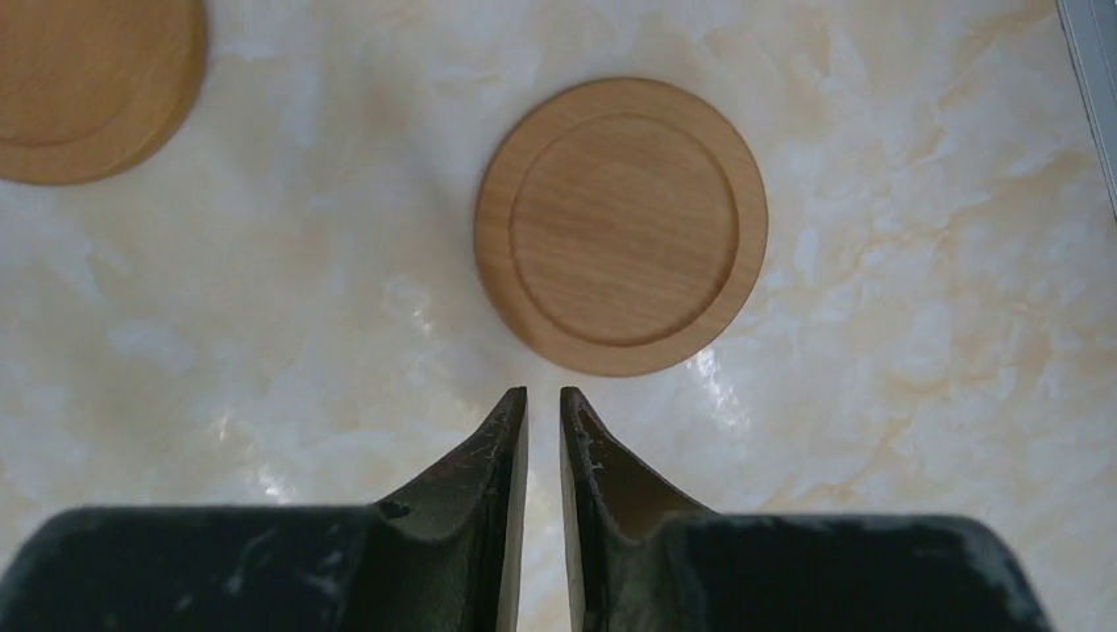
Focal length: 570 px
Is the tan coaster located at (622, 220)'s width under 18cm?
Yes.
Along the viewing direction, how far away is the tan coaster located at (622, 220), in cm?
17.4
